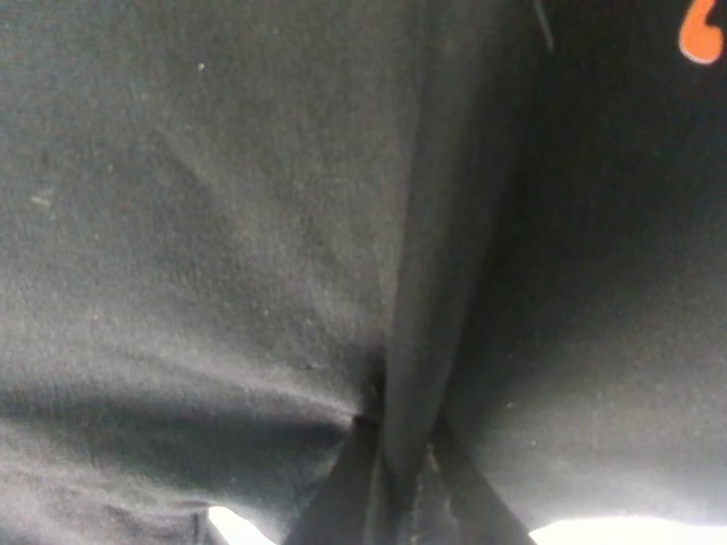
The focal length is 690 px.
Of the point at x=406, y=352 and the point at x=610, y=481, the one nearer the lens is the point at x=406, y=352.
Seen from the camera, the point at x=483, y=52 lies at a depth of four inches.
The point at x=548, y=358 sits five inches from the camera.
From the lens, the point at x=536, y=77 is about four inches away.
The z-distance from the camera to the point at x=382, y=195 is five inches.
The point at x=594, y=69 has a depth from the camera of four inches.
